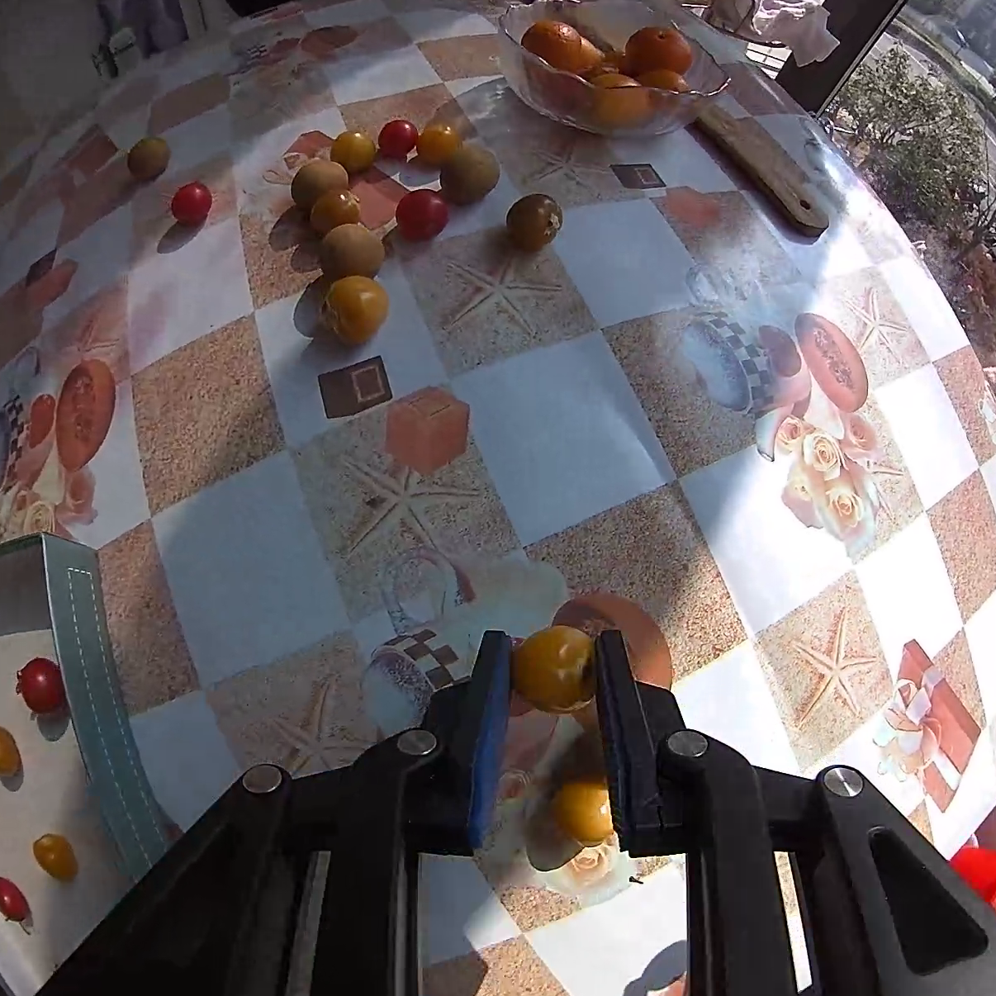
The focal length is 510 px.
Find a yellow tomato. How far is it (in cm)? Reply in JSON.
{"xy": [551, 664], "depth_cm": 11.5}
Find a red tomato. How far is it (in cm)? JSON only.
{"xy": [423, 213], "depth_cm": 17.3}
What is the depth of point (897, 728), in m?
0.182
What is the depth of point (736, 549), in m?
0.184
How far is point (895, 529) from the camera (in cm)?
20.1
